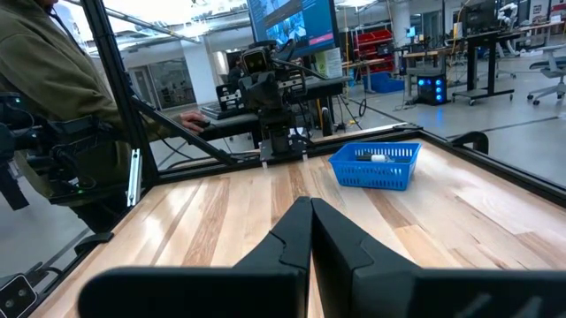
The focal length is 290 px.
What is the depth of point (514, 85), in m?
4.672
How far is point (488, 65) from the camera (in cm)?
420.2
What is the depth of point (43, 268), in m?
0.432
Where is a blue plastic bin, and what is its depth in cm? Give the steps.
Pixel: (358, 173)
Endpoints: (331, 163), (414, 167)
Span in pixels = √((414 - 331)² + (167 - 163)²) = 83 px
True span ≈ 14.4 cm
Depth = focal length × true span / span in pixels = 290 × 14.4 / 83 = 50.3 cm
